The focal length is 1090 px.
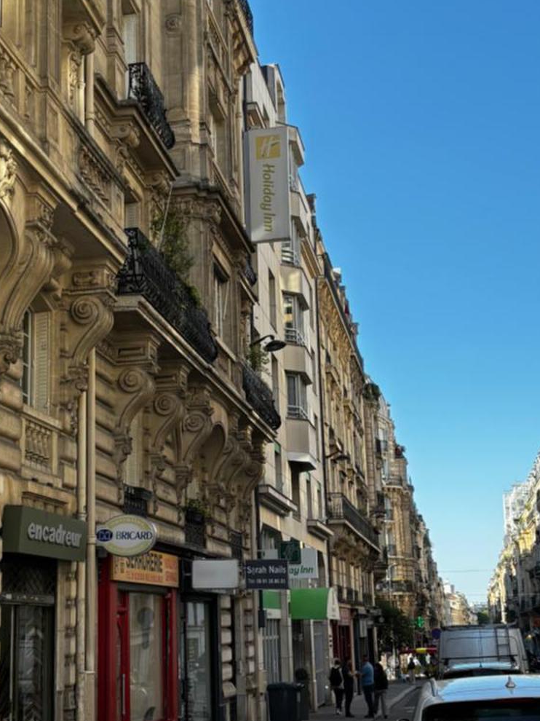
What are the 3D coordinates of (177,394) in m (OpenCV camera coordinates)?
(-1.63, 0.60, 19.07)

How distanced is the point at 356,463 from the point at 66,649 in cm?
4812

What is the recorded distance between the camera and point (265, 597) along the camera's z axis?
2903 centimetres

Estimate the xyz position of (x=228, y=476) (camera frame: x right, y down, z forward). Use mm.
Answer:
(-959, 2679, 25167)

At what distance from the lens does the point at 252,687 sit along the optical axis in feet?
86.0

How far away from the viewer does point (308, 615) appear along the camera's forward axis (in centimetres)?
3297

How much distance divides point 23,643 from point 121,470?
4.57m

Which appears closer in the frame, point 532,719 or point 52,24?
point 532,719

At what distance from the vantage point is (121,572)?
51.6ft

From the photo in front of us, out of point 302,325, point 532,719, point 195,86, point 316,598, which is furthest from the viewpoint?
point 302,325

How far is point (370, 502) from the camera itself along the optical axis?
7008 cm

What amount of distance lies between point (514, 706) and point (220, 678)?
16160 millimetres

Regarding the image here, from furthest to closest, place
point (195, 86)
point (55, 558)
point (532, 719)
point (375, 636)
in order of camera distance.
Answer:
1. point (375, 636)
2. point (195, 86)
3. point (55, 558)
4. point (532, 719)

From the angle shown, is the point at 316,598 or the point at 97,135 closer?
the point at 97,135

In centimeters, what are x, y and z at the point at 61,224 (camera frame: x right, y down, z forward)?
(-258, -168, 1344)

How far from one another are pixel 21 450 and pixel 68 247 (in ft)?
9.26

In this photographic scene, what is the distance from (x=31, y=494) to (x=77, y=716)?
311cm

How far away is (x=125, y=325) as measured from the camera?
16.8 m

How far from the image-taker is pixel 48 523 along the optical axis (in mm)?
12630

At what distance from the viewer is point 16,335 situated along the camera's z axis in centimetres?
1194

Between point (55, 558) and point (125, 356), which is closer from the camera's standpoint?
point (55, 558)

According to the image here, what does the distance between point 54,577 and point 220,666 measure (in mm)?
10151

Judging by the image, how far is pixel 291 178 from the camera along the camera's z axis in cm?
3678
